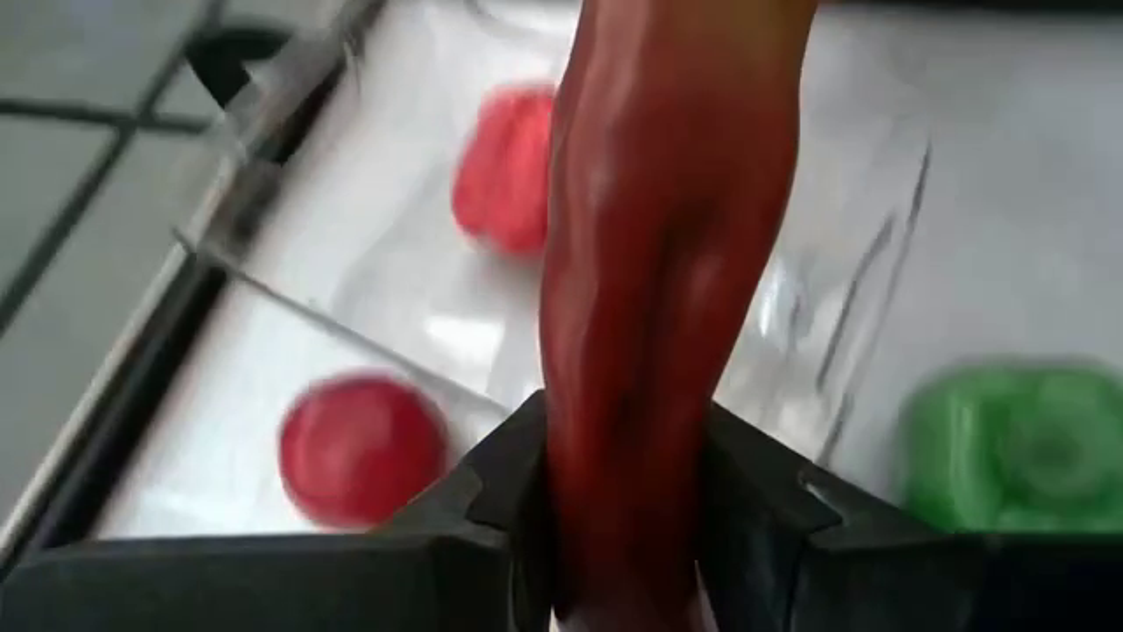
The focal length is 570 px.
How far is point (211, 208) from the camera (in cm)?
32.9
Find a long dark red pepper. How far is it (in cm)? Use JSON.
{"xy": [667, 264], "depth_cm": 6.9}
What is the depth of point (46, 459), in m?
0.276
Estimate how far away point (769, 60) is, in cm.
6.4
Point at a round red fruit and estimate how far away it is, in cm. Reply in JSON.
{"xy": [360, 446], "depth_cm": 21.8}
